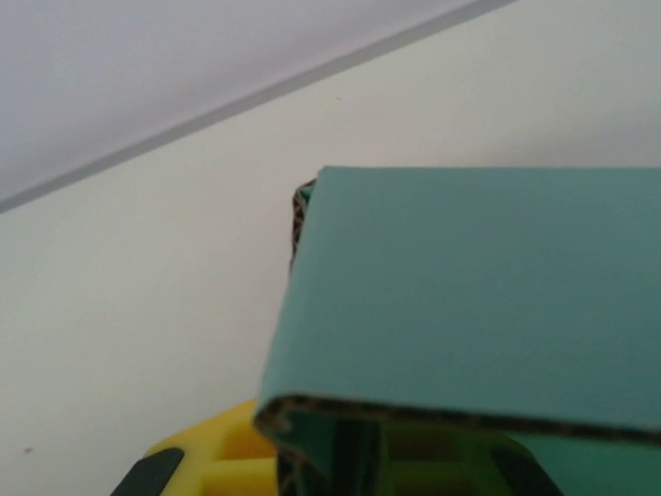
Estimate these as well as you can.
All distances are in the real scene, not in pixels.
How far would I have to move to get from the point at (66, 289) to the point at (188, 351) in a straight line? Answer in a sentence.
They're about 14.8 cm apart.
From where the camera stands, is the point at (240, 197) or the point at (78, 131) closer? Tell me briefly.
The point at (240, 197), by the look of it.
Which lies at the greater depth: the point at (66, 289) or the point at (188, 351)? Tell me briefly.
The point at (66, 289).
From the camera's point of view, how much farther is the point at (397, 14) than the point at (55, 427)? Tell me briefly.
Roughly 8.2 cm.
